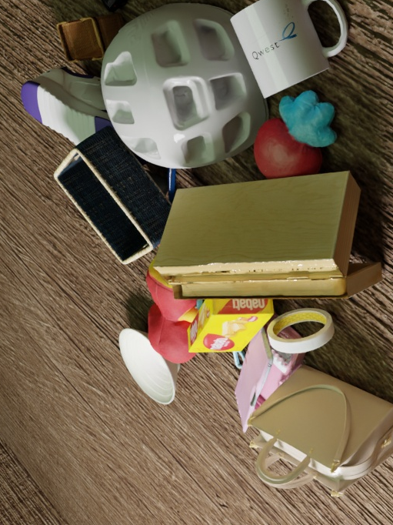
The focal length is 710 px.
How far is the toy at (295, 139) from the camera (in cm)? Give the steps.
Endpoints: (304, 91), (303, 175)
Real span ≈ 10.5 cm
Apparent span = √((304 - 303)² + (175 - 91)²) = 84 px
Distance = focal length · real span / apparent span = 710 · 10.5 / 84 = 88.8 cm
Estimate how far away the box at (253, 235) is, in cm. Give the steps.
Endpoints: (154, 258), (353, 236)
Real span ≈ 25.5 cm
Apparent span = √((353 - 154)² + (258 - 236)²) = 200 px
Distance = focal length · real span / apparent span = 710 · 25.5 / 200 = 90.5 cm
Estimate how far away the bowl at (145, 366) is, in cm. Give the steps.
Endpoints: (118, 340), (175, 392)
Real span ≈ 15.9 cm
Apparent span = √((175 - 118)² + (392 - 340)²) = 77 px
Distance = focal length · real span / apparent span = 710 · 15.9 / 77 = 146.6 cm
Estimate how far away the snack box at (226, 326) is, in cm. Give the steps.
Endpoints: (191, 322), (267, 322)
Real span ≈ 11.8 cm
Apparent span = 267 - 191 = 76 px
Distance = focal length · real span / apparent span = 710 · 11.8 / 76 = 110.2 cm
